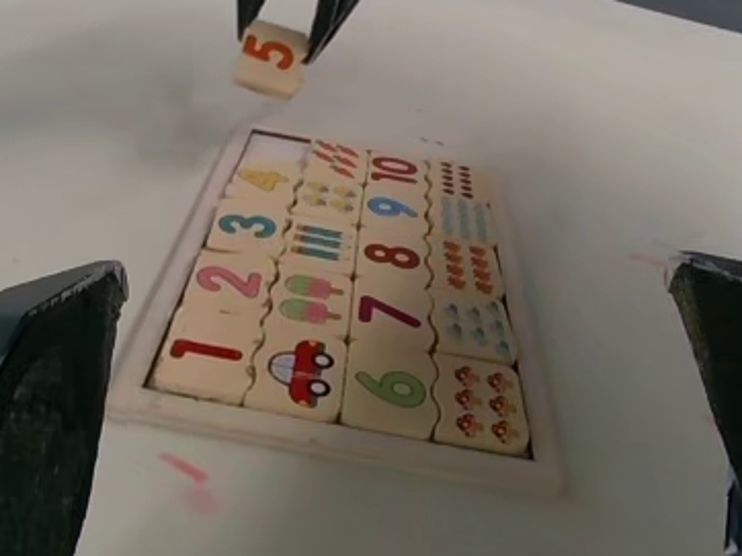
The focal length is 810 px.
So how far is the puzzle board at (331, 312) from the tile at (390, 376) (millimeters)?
roughly 33 mm
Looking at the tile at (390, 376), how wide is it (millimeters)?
roughly 26 mm
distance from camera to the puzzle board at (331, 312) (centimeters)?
roughly 26.8 cm
